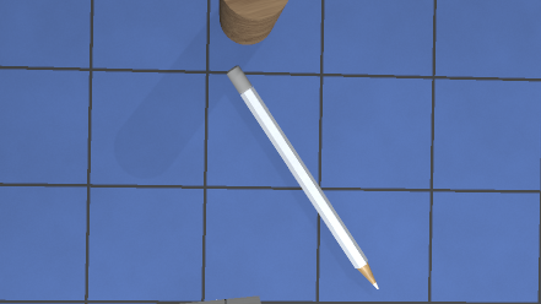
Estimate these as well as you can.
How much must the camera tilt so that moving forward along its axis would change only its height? approx. 6 degrees
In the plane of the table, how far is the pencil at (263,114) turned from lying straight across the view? approx. 56 degrees
